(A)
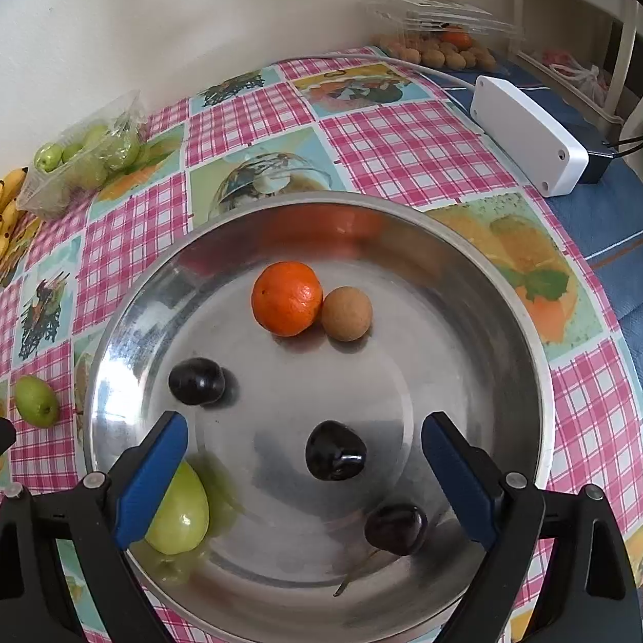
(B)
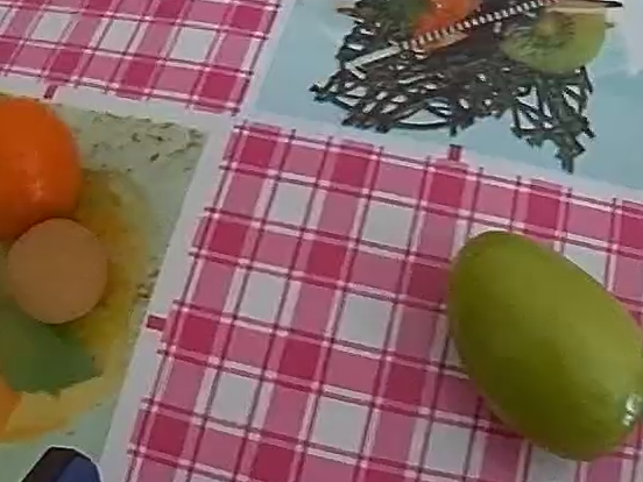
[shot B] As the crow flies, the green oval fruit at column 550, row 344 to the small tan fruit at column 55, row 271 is four inches.
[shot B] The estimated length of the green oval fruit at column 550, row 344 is two inches.
